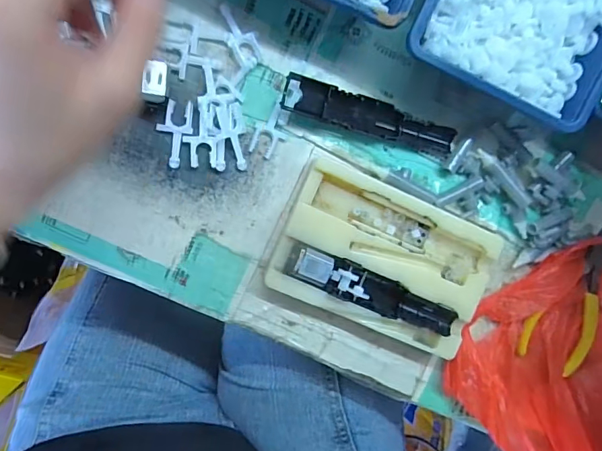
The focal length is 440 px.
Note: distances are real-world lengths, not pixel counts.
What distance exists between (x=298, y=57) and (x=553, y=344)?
27.2cm

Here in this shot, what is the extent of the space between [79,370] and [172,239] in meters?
0.188

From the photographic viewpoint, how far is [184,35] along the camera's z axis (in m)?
0.270

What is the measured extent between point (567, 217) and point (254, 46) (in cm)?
24.6

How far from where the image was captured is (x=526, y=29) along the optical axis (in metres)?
0.265

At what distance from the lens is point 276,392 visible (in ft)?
1.132

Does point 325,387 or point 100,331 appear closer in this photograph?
point 325,387

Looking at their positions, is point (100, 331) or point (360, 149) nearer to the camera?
point (360, 149)

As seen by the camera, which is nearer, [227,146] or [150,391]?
[227,146]

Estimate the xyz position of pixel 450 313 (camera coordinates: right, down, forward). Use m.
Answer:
(0.100, 0.059, 0.291)

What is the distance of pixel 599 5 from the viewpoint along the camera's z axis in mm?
258

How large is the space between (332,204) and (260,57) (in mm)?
104

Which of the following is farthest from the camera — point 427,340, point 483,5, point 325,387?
point 325,387

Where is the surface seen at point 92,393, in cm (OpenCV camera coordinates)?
(-17.6, 14.2, 36.9)

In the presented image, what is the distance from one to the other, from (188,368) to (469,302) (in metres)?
0.258

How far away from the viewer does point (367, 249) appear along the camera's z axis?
0.920 ft

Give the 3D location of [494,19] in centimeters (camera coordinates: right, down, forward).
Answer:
(11.6, -12.4, 26.1)

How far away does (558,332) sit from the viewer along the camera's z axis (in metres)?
0.319

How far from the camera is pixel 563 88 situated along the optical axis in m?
0.272

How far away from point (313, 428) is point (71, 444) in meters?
0.194

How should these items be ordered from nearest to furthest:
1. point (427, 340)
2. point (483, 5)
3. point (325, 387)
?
point (483, 5) < point (427, 340) < point (325, 387)

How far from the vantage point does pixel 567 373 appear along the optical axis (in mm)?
313

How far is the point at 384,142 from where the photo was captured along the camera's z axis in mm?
294
